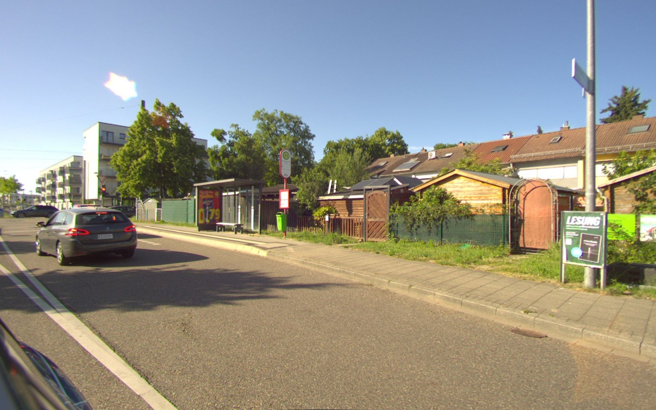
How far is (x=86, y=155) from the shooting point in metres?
66.3

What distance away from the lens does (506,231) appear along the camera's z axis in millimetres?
9685

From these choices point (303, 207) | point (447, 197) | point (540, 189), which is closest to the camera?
point (540, 189)

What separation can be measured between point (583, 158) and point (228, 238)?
2581cm

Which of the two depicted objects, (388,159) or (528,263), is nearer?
(528,263)

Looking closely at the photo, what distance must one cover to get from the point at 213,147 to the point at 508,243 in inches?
1399

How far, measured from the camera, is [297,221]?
15910 millimetres

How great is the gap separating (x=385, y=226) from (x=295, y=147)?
29.6 metres

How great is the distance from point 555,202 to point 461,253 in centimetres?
281

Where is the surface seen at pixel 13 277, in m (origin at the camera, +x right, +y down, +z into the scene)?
(-6.86, 1.59, 7.57)

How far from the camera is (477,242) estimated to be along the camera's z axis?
10137mm

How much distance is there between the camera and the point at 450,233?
10.8 m

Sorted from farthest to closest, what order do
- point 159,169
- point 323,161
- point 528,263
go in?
1. point 323,161
2. point 159,169
3. point 528,263

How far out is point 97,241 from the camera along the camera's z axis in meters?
8.71

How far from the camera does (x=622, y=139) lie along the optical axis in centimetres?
2430

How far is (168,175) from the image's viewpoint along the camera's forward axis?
33575 millimetres

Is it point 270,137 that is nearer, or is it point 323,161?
point 270,137

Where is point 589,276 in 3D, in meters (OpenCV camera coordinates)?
(4.91, 1.29, 6.28)

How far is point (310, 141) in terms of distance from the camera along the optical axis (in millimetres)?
43332

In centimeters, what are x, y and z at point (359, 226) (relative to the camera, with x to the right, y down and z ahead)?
(146, 87, 1363)

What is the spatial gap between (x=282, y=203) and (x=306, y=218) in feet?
6.28

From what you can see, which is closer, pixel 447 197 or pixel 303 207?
pixel 447 197

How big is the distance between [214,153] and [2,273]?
32252 mm
